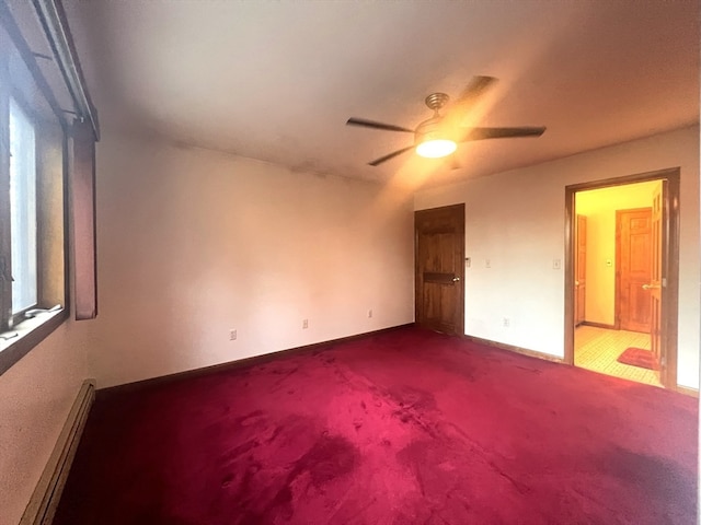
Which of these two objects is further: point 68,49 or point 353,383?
point 353,383

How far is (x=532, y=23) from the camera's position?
142cm

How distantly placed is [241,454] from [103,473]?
0.76m

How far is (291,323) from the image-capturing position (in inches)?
145

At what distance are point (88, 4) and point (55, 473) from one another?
2.36m

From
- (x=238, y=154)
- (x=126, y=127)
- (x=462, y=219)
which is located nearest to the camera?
(x=126, y=127)

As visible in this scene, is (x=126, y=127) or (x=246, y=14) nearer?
(x=246, y=14)

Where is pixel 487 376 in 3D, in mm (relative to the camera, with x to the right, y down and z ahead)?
(1434, 1194, 2971)

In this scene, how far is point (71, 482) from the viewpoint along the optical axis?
62.3 inches

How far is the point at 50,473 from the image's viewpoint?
151cm

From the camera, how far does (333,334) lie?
4.09 m

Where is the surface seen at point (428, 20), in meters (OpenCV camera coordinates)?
(0.38, -1.19, 1.40)

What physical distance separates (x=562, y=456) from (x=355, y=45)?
8.98 ft

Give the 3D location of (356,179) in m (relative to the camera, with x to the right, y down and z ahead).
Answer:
(0.09, -1.24, 4.27)

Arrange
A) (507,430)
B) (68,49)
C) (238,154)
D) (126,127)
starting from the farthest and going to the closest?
(238,154) > (126,127) > (507,430) > (68,49)

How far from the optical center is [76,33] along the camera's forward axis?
1.47 metres

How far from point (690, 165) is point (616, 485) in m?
2.82

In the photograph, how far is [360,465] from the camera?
171 cm

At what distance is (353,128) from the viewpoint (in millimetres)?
2545

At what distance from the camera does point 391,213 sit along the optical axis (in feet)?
15.6

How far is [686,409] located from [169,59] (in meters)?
4.50

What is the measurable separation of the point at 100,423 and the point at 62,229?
146 cm

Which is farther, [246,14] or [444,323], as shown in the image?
[444,323]
